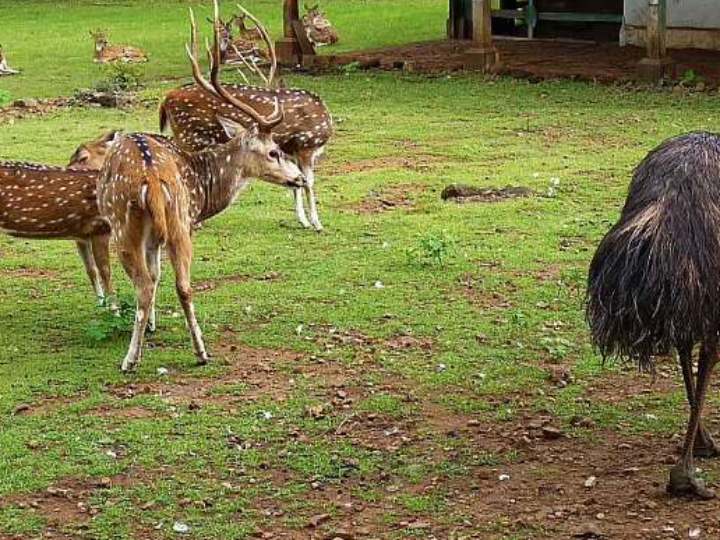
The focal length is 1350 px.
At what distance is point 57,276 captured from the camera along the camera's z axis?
9164 mm

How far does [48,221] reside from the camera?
789 cm

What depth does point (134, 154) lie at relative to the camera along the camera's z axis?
24.0 ft

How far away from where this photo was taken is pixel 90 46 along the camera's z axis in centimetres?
2010

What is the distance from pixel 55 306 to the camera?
27.8ft

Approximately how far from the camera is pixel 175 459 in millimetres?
6104

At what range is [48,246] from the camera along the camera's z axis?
32.8 feet

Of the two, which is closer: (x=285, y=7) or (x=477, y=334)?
(x=477, y=334)

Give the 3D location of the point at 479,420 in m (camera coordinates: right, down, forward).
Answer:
(0.57, 0.72, 6.47)

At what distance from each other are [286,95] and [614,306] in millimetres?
5122

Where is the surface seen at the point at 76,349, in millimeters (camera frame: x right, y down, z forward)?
(-1616, 453, 7662)

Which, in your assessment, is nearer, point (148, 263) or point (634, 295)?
point (634, 295)

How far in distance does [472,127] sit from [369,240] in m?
4.18

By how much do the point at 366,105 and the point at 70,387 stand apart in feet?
27.5

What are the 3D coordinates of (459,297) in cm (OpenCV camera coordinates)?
(62, 17, 834)

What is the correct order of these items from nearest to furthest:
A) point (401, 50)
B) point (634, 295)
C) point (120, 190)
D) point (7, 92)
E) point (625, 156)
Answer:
point (634, 295) < point (120, 190) < point (625, 156) < point (7, 92) < point (401, 50)

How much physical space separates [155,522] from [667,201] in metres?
2.51

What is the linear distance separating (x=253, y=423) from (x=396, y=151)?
6.41 meters

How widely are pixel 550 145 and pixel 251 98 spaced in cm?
355

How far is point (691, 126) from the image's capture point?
12.9m

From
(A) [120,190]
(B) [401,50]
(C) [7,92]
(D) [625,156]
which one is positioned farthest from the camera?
(B) [401,50]

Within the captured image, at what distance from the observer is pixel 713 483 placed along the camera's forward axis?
18.5 feet

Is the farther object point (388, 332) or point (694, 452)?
point (388, 332)
